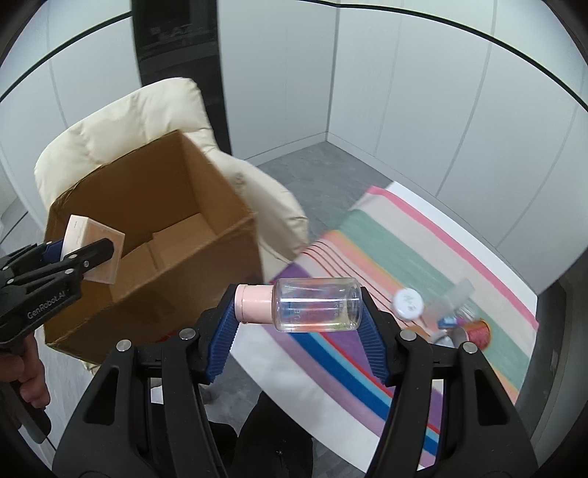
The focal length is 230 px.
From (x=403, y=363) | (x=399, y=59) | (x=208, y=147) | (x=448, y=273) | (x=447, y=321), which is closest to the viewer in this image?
(x=403, y=363)

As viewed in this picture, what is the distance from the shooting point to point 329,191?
1.22 m

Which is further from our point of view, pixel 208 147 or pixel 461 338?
pixel 208 147

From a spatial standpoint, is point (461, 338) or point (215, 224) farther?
point (215, 224)

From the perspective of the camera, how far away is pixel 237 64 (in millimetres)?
837

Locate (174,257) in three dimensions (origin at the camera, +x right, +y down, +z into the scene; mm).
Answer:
(-249, 54, 417)

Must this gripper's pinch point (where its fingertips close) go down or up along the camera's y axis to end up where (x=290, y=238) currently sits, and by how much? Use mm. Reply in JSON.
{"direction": "up", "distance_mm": 25}

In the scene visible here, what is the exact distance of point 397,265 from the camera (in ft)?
1.27

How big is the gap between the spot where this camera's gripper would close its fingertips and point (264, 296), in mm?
32

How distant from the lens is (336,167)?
1.37m

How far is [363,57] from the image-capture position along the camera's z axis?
97.3cm

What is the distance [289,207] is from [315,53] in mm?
1194

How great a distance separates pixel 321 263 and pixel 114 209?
1.345 feet

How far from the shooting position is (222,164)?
0.47 meters

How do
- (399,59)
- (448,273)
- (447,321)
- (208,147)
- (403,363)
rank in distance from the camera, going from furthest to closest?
(399,59)
(208,147)
(448,273)
(447,321)
(403,363)

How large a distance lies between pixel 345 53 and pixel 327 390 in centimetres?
153.9

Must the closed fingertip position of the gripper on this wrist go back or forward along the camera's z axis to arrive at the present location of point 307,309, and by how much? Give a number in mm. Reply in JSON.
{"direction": "back", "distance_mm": 32}

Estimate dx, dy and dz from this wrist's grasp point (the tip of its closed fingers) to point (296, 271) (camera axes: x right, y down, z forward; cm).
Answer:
(0.0, 2.9, 24.3)

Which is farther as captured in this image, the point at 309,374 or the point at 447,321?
the point at 447,321

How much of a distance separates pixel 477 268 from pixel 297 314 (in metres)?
0.49

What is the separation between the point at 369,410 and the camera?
0.753 ft

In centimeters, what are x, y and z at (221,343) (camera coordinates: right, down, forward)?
(-2.9, 4.4, 7.8)

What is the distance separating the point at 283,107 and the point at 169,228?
104.1 cm

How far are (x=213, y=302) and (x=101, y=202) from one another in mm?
292

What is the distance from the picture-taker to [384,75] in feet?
3.12

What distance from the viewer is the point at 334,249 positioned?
40.4 cm

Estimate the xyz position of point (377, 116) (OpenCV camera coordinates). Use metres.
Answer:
(0.484, -0.675, 1.145)
